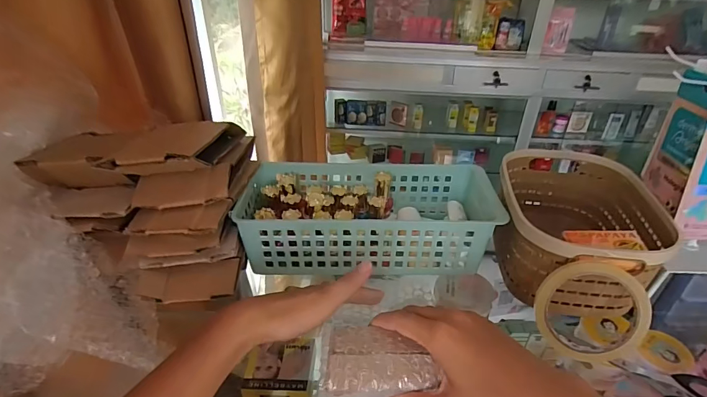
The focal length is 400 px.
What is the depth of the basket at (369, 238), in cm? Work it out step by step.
Edge pixels: (231, 217), (509, 217)
Real size ≈ 35.1 cm
Apparent size = 509 − 231 = 278 px
Depth = focal length × real size ÷ apparent size = 400 × 35.1 ÷ 278 = 50.5 cm
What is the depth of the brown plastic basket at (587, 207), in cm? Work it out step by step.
Edge pixels: (492, 235), (680, 235)
Real size ≈ 22.2 cm
Apparent size = 680 − 492 = 188 px
Depth = focal length × real size ÷ apparent size = 400 × 22.2 ÷ 188 = 47.2 cm
